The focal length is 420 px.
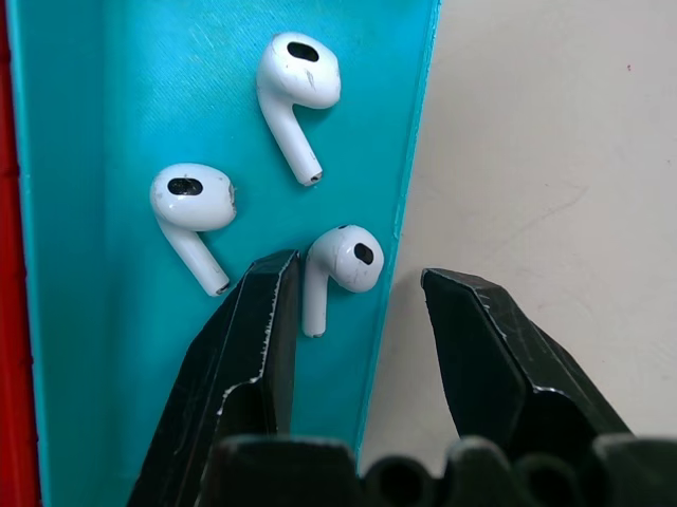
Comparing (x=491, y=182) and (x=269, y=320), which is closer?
(x=269, y=320)

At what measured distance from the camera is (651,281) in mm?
126

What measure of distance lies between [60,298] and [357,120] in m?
0.07

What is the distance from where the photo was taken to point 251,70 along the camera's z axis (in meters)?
0.09

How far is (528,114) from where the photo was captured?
108 mm

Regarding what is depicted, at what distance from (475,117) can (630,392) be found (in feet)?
0.35

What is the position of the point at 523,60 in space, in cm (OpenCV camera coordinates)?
(4.8, -4.8, 10.5)

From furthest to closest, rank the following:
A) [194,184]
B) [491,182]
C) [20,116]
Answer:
[491,182]
[194,184]
[20,116]

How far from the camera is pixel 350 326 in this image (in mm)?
111

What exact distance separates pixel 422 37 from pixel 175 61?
5.8 cm

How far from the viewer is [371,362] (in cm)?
11.4

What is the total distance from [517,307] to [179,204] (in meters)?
0.07

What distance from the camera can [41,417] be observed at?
76 mm

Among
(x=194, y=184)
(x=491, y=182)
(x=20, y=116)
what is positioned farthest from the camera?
(x=491, y=182)

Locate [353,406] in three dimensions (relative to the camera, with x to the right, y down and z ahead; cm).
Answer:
(0.6, 4.3, 11.6)

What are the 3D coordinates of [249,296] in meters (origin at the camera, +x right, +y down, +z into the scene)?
(-0.016, 0.009, 0.078)

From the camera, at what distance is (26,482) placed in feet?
0.26

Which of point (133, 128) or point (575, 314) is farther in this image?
point (575, 314)

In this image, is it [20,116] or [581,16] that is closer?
[20,116]

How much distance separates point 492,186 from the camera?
4.34 inches

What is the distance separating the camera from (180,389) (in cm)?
6.1

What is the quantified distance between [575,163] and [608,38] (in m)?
0.03
